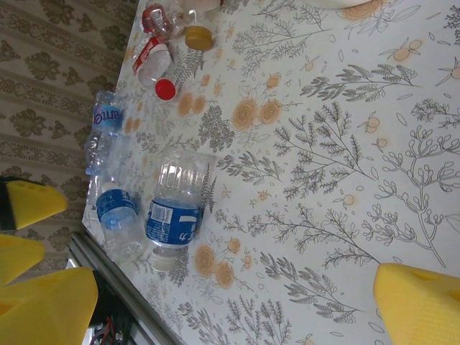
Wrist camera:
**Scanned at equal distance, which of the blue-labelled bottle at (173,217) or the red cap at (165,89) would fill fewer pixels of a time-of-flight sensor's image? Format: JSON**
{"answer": "the red cap"}

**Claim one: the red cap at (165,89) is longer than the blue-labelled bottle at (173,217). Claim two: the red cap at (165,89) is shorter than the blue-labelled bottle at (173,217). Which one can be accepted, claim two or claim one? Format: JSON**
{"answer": "claim two"}

